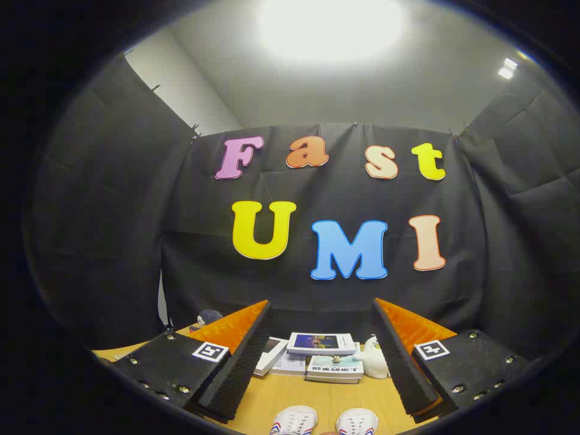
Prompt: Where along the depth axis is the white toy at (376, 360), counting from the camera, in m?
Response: Depth: 0.390 m.

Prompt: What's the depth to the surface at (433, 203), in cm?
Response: About 80.9 cm from the camera.

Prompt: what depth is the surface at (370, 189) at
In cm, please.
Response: It's 92.4 cm away.

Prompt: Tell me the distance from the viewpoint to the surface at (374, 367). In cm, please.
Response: About 37.5 cm from the camera.

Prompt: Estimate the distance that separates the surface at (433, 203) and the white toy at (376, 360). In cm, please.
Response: Roughly 86.0 cm.

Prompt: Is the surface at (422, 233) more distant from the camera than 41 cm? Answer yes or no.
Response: Yes

